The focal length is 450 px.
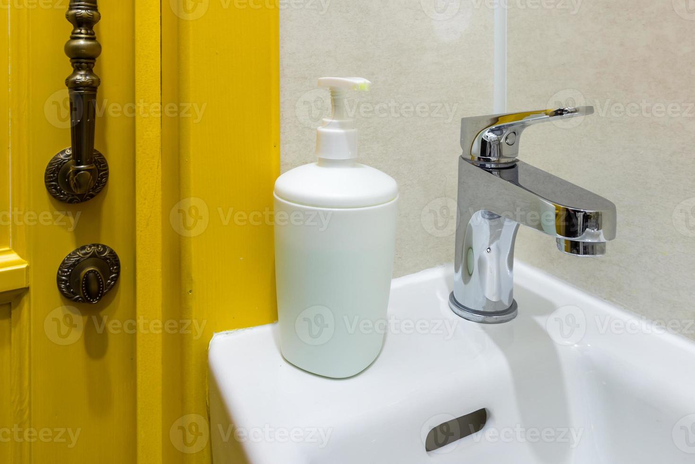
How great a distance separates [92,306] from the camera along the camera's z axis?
0.44 metres

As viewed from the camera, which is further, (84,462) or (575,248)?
(84,462)

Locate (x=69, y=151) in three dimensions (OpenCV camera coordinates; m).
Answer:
(-0.25, -0.07, 0.41)

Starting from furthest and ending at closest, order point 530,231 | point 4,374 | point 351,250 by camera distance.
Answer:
point 530,231 → point 4,374 → point 351,250

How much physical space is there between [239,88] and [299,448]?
299 mm

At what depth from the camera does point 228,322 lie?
1.42 ft

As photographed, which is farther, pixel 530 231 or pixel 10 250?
pixel 530 231

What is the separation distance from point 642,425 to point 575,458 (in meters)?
0.07

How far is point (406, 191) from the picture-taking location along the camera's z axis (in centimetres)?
51

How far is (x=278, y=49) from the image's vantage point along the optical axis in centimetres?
42

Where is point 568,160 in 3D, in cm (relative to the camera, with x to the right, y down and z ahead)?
(24, -8, 50)

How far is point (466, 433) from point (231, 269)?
0.87 ft

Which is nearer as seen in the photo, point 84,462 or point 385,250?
point 385,250

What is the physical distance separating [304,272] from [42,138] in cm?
26

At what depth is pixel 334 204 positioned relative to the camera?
1.11 feet

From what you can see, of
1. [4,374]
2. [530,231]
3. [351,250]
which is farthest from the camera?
[530,231]

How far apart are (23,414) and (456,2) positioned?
2.00 feet

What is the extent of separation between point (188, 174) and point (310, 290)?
0.15 m

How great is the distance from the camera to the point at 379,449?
351mm

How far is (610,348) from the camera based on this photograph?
43cm

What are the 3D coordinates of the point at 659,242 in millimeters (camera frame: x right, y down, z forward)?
(294, 10, 426)

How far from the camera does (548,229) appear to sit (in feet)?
1.23

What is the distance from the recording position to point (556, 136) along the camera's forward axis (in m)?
0.51
